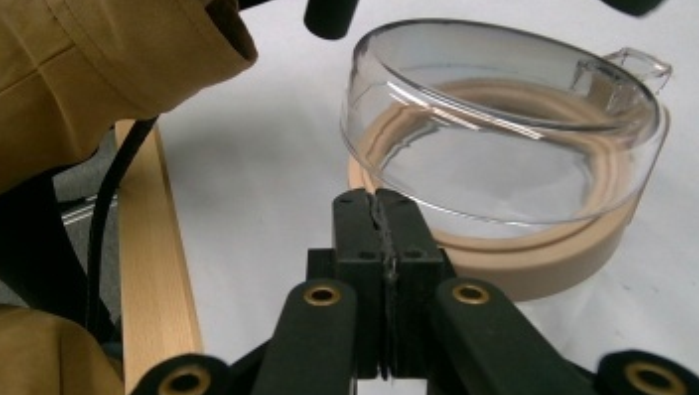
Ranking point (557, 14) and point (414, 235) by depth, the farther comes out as point (557, 14).
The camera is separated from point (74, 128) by 9 in.
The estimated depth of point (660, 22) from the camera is 12 in.
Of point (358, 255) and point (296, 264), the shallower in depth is point (358, 255).
